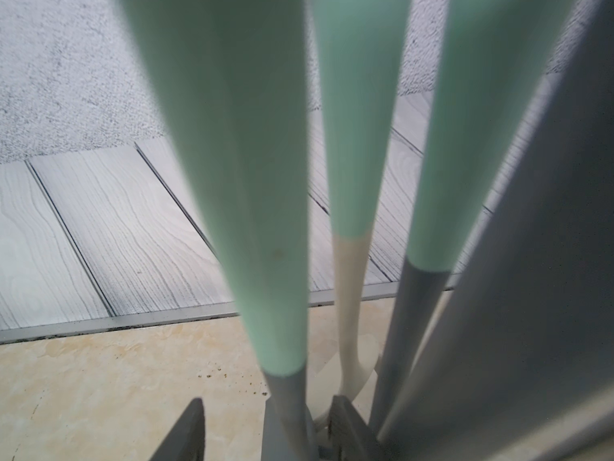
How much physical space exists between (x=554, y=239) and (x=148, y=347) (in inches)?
17.04

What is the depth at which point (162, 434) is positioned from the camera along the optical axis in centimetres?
27.9

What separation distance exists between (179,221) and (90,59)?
168mm

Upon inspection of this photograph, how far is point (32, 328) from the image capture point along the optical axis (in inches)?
14.58

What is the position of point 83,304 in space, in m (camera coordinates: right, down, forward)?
(-0.348, 0.107, 0.372)

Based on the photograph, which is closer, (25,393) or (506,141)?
(506,141)

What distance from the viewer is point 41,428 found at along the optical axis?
27.8 cm

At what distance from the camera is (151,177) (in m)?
0.29

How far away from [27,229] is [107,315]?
0.16 metres

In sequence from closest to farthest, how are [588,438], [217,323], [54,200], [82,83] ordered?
[588,438] → [82,83] → [54,200] → [217,323]

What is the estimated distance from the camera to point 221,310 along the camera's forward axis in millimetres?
394

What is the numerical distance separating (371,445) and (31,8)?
34.3cm

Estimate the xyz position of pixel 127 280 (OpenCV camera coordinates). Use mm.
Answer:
(-263, 67, 359)

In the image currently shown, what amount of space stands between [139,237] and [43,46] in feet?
0.64

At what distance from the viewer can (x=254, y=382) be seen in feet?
1.05

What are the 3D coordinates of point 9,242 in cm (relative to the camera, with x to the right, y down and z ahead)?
(-38.4, 1.3, 29.9)

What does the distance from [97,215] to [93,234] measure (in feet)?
0.10

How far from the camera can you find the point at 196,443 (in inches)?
2.84

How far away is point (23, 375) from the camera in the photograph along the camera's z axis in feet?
1.05

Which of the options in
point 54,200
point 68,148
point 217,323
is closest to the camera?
point 68,148

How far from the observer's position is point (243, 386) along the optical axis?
317 mm

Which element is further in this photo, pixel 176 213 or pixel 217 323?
pixel 217 323

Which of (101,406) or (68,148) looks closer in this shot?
(68,148)
